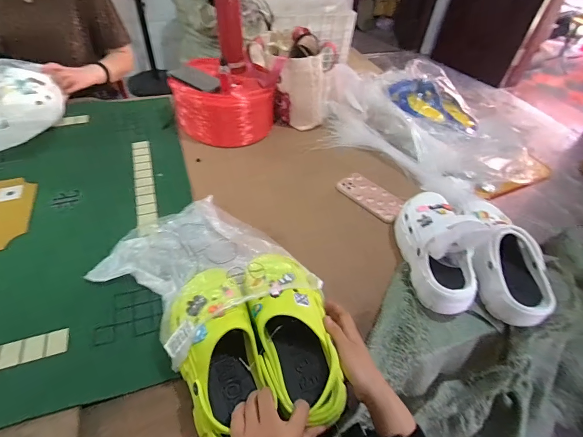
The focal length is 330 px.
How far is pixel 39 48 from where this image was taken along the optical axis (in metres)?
1.001

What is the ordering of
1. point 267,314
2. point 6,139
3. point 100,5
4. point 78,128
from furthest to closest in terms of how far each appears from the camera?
point 100,5
point 78,128
point 6,139
point 267,314

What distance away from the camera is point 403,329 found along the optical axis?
55.3 cm

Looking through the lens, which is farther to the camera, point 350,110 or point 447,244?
point 350,110

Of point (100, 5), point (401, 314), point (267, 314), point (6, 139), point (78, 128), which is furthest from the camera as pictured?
point (100, 5)

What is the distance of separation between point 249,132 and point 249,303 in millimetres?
537

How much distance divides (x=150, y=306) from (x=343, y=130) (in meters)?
0.681

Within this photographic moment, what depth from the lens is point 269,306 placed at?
18.34 inches

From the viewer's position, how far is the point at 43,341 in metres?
0.508

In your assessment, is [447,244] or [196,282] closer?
[196,282]

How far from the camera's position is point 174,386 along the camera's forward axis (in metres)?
0.491

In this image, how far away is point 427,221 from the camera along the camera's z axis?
2.003ft

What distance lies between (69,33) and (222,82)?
0.591 metres

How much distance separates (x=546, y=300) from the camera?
21.16 inches

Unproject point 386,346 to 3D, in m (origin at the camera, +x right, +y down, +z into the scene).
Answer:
(0.154, 0.208, 0.542)

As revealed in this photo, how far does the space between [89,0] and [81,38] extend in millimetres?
111

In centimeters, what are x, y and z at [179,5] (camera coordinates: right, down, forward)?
(-61.4, -116.4, 182.1)

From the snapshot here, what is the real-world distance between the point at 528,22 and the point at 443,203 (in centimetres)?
206.5

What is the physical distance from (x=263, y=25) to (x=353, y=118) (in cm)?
129.2

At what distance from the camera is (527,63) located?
223.7cm

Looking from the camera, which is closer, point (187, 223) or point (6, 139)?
point (187, 223)

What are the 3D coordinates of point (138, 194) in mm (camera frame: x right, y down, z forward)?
(-340, -53, 740)

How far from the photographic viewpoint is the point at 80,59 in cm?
105.2
